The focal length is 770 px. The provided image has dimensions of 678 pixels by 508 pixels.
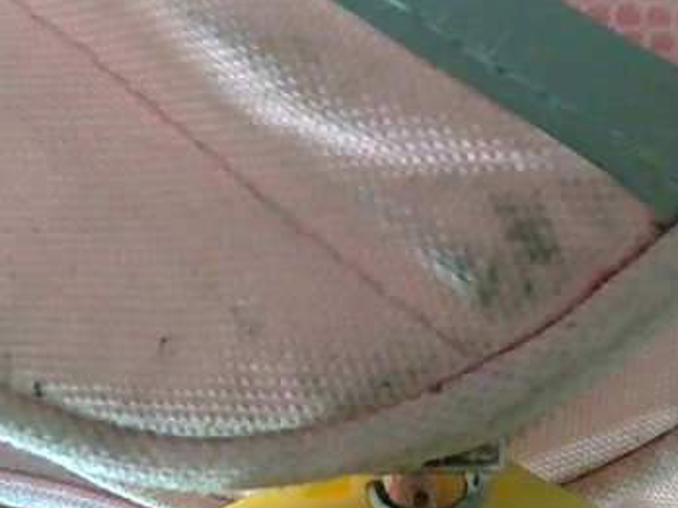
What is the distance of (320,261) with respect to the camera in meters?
0.073

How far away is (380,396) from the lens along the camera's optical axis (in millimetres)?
71

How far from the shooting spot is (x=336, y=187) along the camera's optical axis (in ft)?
0.242

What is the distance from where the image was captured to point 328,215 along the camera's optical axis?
0.074 meters

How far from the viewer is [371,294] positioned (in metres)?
0.072

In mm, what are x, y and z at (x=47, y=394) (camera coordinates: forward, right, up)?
(77, -28, -13)

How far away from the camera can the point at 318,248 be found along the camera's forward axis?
0.074 meters

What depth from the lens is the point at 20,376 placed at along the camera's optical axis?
77 millimetres

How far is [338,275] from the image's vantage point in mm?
73

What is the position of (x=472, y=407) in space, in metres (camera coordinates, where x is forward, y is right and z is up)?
(0.068, 0.012, -0.014)

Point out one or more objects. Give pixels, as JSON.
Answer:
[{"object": "bag", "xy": [174, 181]}]
